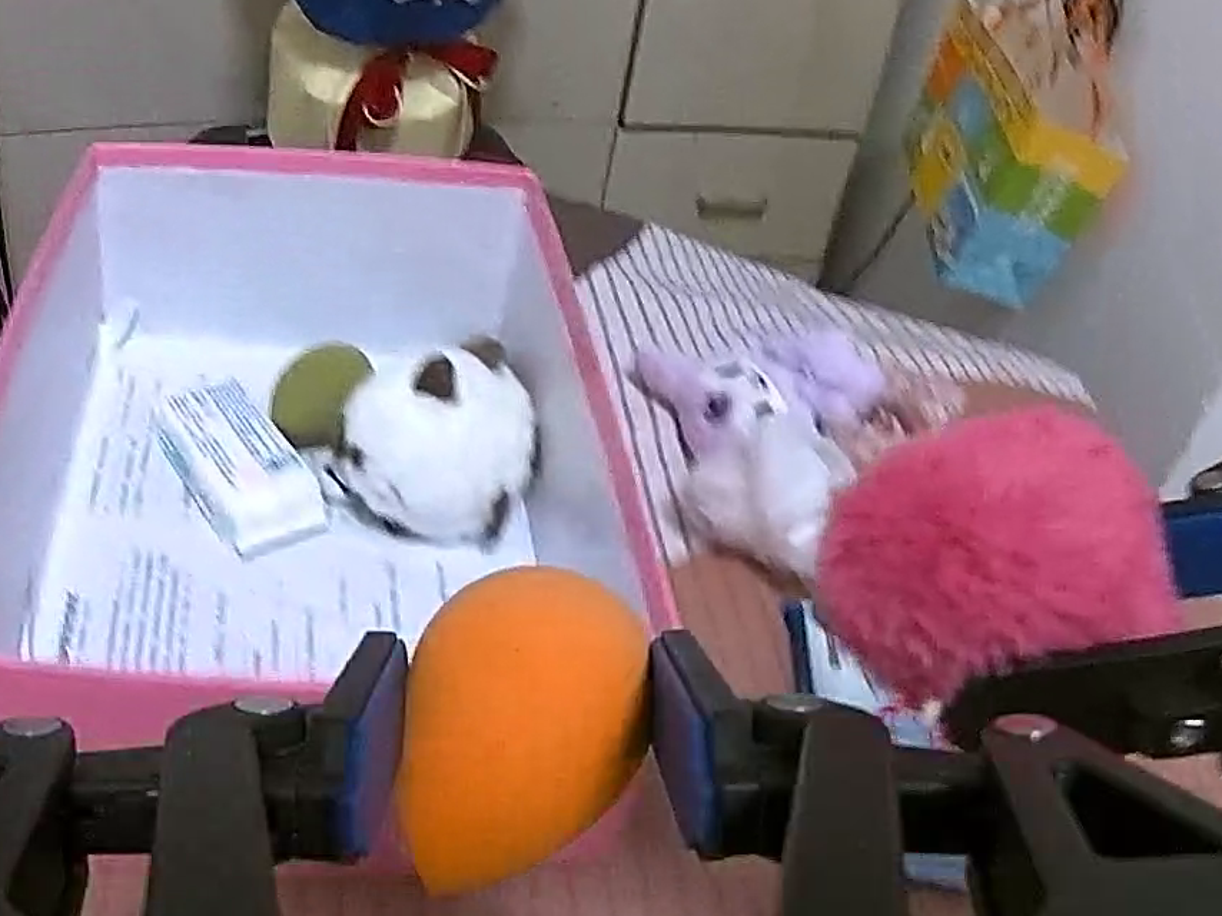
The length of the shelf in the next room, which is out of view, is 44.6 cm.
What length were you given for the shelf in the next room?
44.6 cm
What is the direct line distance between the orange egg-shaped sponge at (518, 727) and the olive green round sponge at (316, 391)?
As the crow flies, the orange egg-shaped sponge at (518, 727) to the olive green round sponge at (316, 391) is 13 in.
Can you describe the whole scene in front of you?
My gripper is holding an orange teardrop-shaped sponge near the front edge of a pink-rimmed box with a white interior. Inside the box are a small white carton, an olive green rounded object and a white plush toy with brown ears, resting on printed paper. To the right are a fluffy pink ball and a pale purple plush toy near striped fabric, with pale cabinets in the background.
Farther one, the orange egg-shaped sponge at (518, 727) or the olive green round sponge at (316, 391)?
Comparing the olive green round sponge at (316, 391) and the orange egg-shaped sponge at (518, 727), the more distant object is the olive green round sponge.
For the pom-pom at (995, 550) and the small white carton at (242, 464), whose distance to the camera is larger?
Of the pom-pom at (995, 550) and the small white carton at (242, 464), the camera is farther from the small white carton.
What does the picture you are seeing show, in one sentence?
It shows a gripper holding an orange sponge beside an open pink and white box containing a plush toy and other small items, with more fluffy toys to the right.
